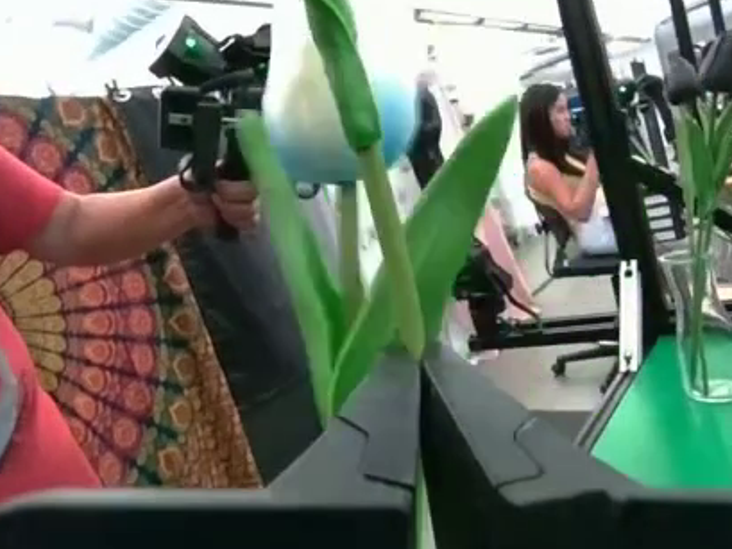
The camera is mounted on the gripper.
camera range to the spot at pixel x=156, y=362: 2167 millimeters
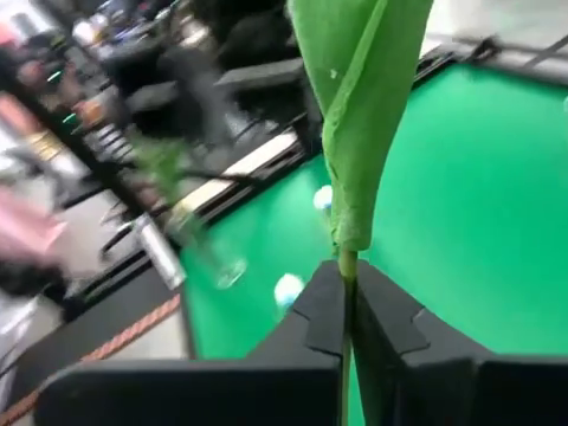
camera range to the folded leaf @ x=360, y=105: 83 millimeters
